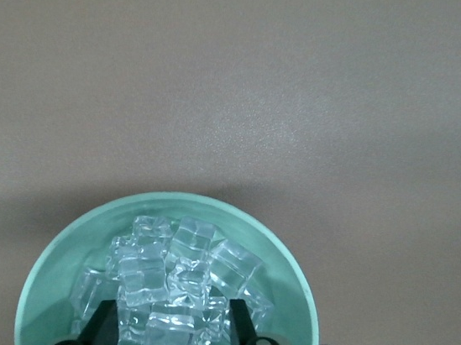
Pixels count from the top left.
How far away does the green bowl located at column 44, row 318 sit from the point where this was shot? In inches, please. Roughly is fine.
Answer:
roughly 6 inches
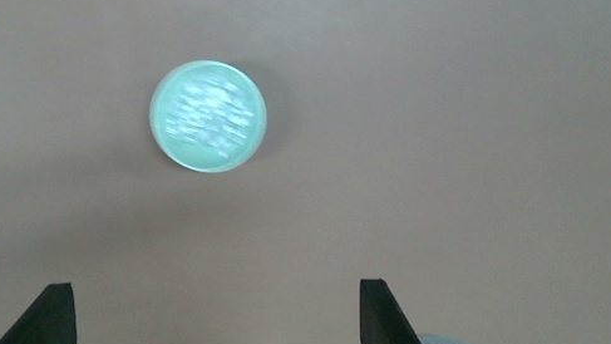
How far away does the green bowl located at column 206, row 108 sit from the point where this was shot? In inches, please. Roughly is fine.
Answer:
roughly 24 inches
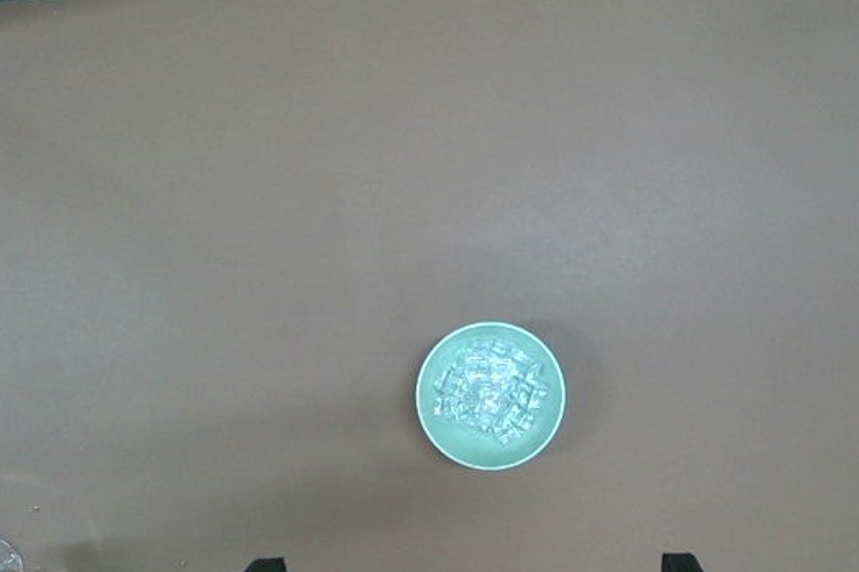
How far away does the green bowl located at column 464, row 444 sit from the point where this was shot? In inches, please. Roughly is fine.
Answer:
roughly 24 inches
